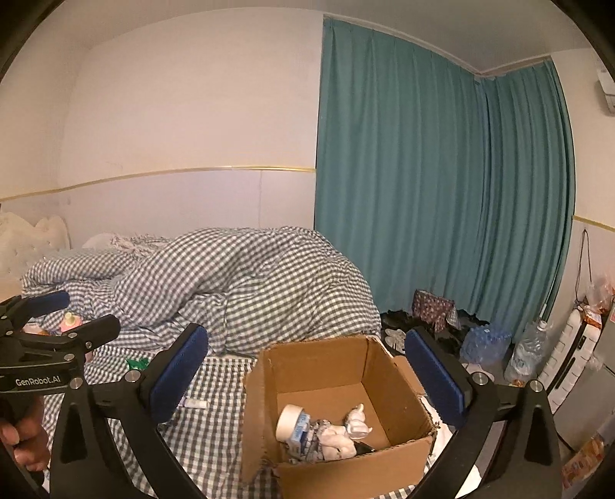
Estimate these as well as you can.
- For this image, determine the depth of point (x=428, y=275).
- That's 184.3 centimeters.
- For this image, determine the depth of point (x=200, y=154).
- That's 124.1 centimeters.
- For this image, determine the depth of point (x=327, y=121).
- That's 133.3 centimeters.
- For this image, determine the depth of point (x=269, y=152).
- That's 131.4 centimeters.
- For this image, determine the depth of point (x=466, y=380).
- That's 6.4 centimeters.
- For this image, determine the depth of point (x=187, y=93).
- That's 109.8 centimeters.
